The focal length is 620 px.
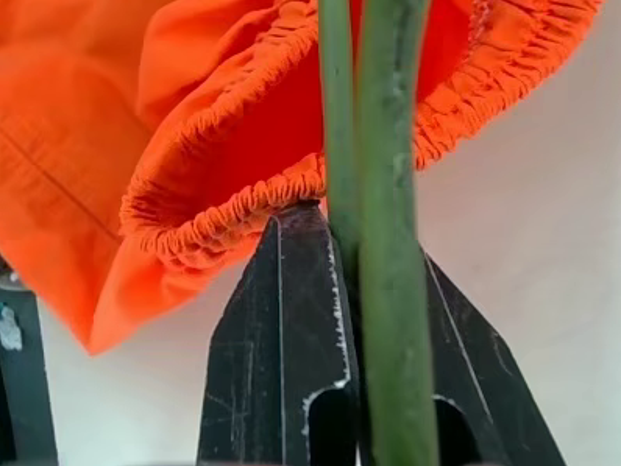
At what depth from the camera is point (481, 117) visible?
11.0 centimetres

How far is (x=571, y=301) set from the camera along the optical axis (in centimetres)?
18.1

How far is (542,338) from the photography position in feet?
0.589

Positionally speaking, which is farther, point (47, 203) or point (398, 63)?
point (47, 203)

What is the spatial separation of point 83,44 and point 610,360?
18.6cm

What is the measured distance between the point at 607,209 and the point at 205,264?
13.0cm

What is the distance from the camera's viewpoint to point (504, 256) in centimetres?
18.7

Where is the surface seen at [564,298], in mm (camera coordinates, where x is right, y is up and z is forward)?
(72, -18, 181)

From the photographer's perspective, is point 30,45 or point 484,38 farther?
point 30,45

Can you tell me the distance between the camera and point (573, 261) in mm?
183

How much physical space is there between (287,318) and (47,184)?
147 mm

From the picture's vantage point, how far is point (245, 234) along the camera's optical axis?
0.336 feet

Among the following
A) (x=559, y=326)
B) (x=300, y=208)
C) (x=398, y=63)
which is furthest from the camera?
(x=559, y=326)

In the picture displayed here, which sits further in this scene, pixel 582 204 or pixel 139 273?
pixel 582 204

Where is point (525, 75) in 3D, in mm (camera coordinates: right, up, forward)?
(39, 29, 112)

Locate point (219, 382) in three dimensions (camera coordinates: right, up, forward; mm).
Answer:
(-9, -15, 63)

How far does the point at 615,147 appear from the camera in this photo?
18.9 cm

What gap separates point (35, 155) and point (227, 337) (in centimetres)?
14.9

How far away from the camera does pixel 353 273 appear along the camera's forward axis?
2.97 inches

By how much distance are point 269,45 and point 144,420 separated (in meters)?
0.133

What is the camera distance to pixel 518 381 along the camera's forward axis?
65mm

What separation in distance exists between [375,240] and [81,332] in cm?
13.7

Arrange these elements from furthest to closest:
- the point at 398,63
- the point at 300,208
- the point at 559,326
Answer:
1. the point at 559,326
2. the point at 300,208
3. the point at 398,63
